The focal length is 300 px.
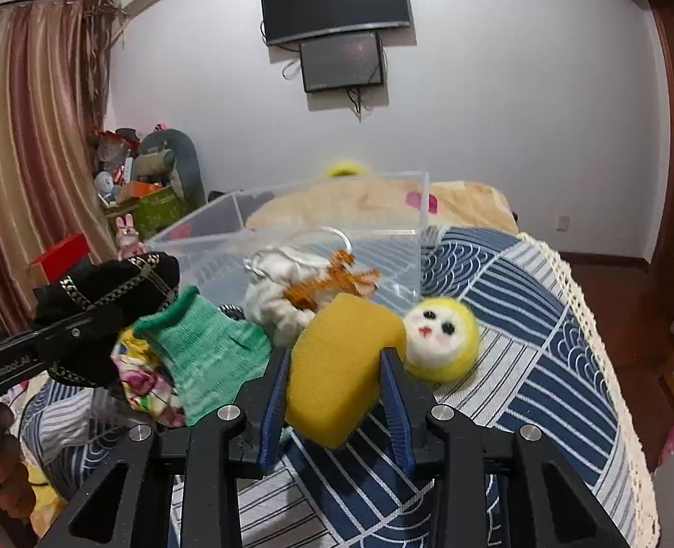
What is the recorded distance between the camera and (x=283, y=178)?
1.618 m

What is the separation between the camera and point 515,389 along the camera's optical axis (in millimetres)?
134

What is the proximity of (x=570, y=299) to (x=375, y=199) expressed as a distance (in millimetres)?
229

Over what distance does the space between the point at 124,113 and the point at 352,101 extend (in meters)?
1.634

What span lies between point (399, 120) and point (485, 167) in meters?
0.505

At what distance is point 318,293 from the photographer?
0.156 m

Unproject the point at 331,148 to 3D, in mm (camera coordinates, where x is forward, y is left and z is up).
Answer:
(1481, 25, 663)

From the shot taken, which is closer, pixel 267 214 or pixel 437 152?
pixel 267 214

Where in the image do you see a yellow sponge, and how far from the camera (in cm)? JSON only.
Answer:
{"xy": [343, 364], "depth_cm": 11.1}

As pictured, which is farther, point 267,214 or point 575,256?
point 575,256

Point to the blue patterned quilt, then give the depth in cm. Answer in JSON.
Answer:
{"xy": [524, 331], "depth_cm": 16.0}

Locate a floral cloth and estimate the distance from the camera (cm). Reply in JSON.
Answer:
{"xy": [141, 379], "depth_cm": 13.5}

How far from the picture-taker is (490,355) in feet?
0.520

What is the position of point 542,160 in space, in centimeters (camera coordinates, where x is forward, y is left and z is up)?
(124.1, -109.6, 61.8)

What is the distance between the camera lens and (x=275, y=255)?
176 millimetres

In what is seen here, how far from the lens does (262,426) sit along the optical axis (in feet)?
0.231

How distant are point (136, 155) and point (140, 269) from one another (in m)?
1.973

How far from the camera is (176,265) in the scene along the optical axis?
7.63 inches

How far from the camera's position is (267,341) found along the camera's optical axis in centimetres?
16.6
